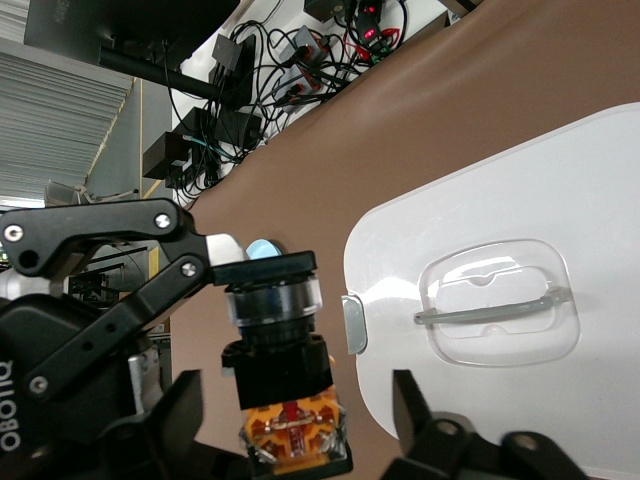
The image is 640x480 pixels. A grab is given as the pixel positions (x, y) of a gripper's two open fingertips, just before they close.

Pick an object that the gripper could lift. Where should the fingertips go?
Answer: [[476, 294], [490, 332]]

